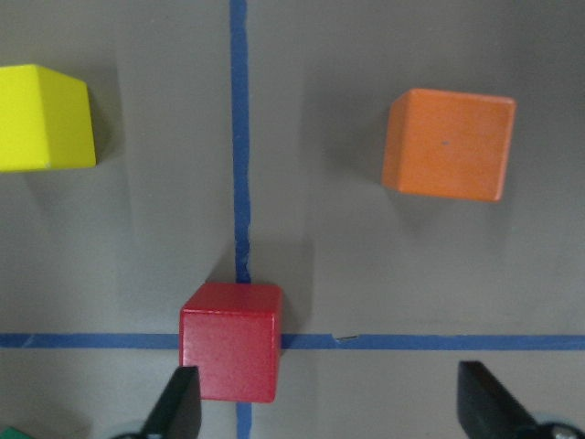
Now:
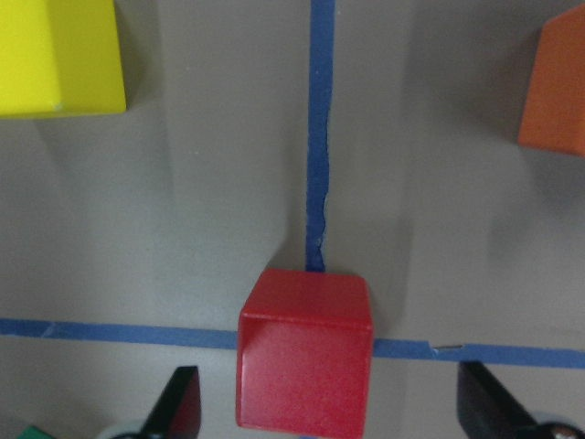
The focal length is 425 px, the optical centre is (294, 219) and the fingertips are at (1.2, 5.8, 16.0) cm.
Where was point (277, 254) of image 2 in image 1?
[213, 271]
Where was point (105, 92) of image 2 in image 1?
[80, 152]
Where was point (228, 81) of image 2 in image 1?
[172, 143]
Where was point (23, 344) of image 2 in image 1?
[5, 354]
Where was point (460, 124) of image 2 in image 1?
[341, 172]
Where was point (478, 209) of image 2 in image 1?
[359, 232]
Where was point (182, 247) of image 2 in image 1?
[139, 268]
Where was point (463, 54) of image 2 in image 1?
[339, 124]
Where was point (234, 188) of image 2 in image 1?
[179, 222]
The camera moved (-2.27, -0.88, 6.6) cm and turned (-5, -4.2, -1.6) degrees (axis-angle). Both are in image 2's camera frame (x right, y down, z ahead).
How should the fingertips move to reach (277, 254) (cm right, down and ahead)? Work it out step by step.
In image 1: (213, 271)
Lens distortion: small
Corrected for the turn = (213, 271) rotated by (5, 4.2, 1.6) degrees = (244, 231)
Parallax in x = 244 − 277 = -33 px
Pixels from centre = 244 − 294 = -50 px
Depth = (focal length × move right − pixels from centre × move ahead) / parallax = (425 × (-2.27) − (-50) × 6.6) / (-33) = (-964.75 − (-330)) / (-33) = -634.75 / (-33) = 19.2 cm
Right of the camera = (x − centre x) × depth / focal length = (277 − 294) × 19.2 / 425 = -0.8 cm
Down from the camera = (y − centre y) × depth / focal length = (254 − 219) × 19.2 / 425 = 1.6 cm
Offset = (right, down, depth) − fingertips = (-0.8, 1.6, 19.2) − (1.2, 5.8, 16.0) = (-2.0, -4.2, 3.2) cm
If I closed now, would that point be between the fingertips? no
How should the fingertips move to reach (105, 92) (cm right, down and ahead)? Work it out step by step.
In image 1: (80, 152)
Lens distortion: small
Corrected for the turn = (80, 152) rotated by (5, 4.2, 1.6) degrees = (117, 111)
Parallax in y = 111 − 92 = 19 px
Pixels from centre = 111 − 219 = -108 px
Depth = (focal length × move down − pixels from centre × move ahead) / parallax = (425 × (-0.88) − (-108) × 6.6) / 19 = (-374 − (-712.8)) / 19 = 338.8 / 19 = 17.8 cm
Right of the camera = (x − centre x) × depth / focal length = (105 − 294) × 17.8 / 425 = -7.9 cm
Down from the camera = (y − centre y) × depth / focal length = (92 − 219) × 17.8 / 425 = -5.3 cm
Offset = (right, down, depth) − fingertips = (-7.9, -5.3, 17.8) − (1.2, 5.8, 16.0) = (-9.1, -11.1, 1.8) cm
If I closed now, would that point be between the fingertips? no
